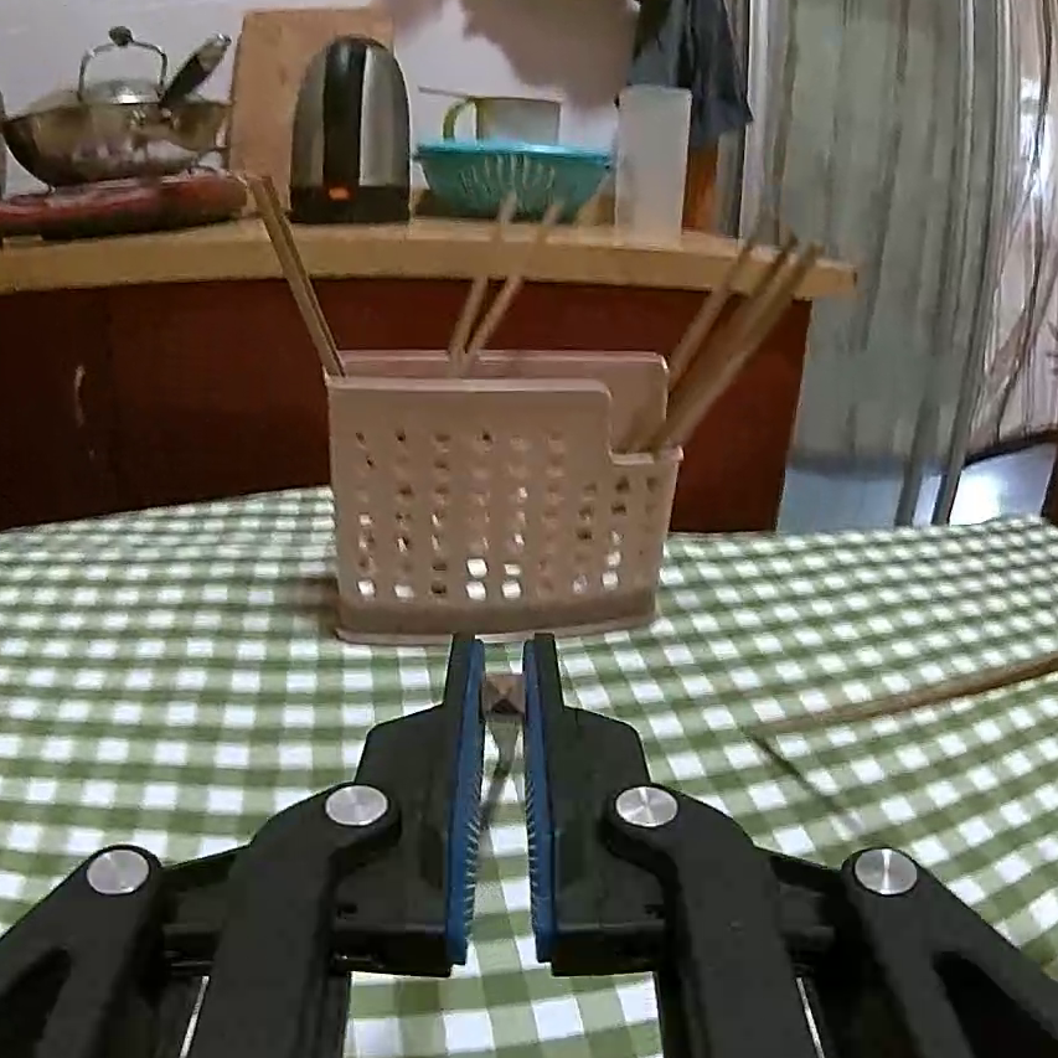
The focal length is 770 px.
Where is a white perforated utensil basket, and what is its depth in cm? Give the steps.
Position in the image: (488, 505)
Opposite edges: (333, 498), (674, 484)
Size in pixels = sqrt((674 - 333)^2 + (498 - 484)^2) = 341 px
Physical size ≈ 17.9 cm
Distance from the camera = focal length * physical size / size in pixels = 770 * 17.9 / 341 = 40.4 cm
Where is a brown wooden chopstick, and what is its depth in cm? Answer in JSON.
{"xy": [321, 337], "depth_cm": 35.1}
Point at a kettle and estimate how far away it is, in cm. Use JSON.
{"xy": [350, 130], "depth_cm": 78.3}
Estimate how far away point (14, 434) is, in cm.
70.5
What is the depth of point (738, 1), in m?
1.238
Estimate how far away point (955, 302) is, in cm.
155.8
